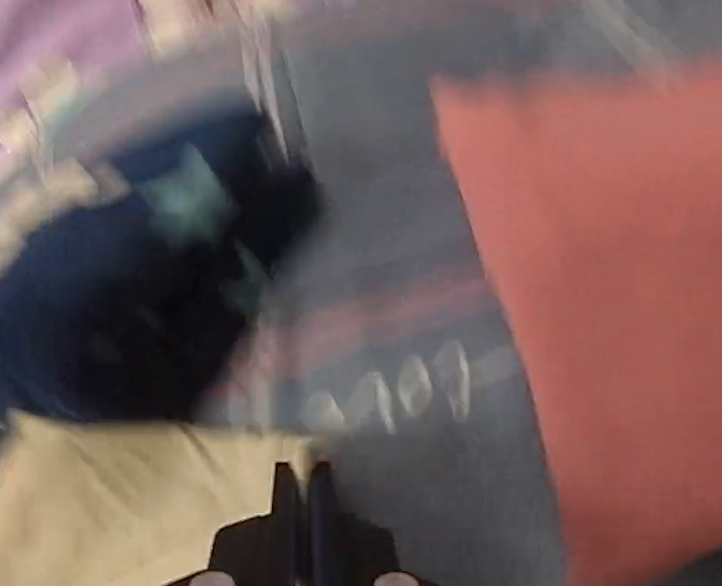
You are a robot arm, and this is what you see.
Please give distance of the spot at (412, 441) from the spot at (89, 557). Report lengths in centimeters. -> Roughly 13.8 centimeters.
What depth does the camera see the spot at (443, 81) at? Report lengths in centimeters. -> About 38.6 centimeters.
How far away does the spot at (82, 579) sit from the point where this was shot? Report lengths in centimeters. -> I'd estimate 18.3 centimeters.
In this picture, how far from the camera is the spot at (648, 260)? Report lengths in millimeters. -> The camera is 152 millimeters from the spot at (648, 260).
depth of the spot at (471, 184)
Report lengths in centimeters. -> I'd say 20.7 centimeters.
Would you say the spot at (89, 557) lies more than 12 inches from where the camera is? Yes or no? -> No
